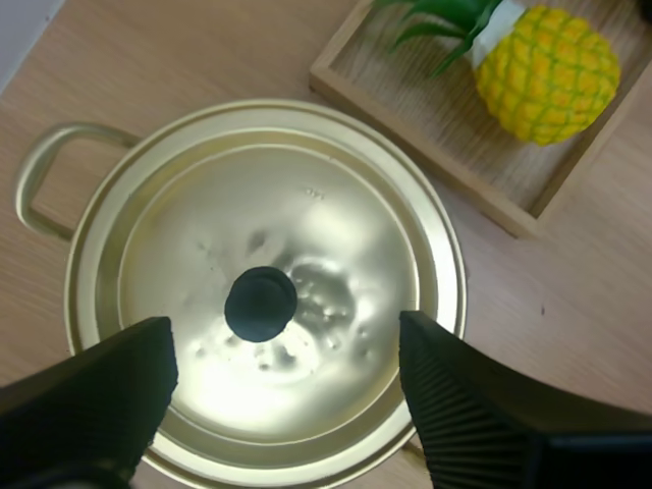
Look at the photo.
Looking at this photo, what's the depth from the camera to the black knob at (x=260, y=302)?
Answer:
Roughly 14.1 centimeters
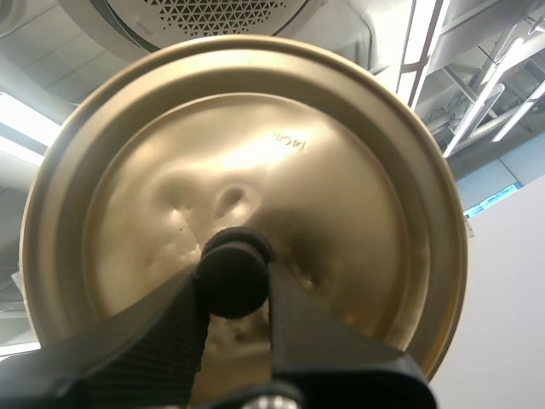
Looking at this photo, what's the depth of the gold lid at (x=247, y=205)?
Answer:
Roughly 15.6 centimeters
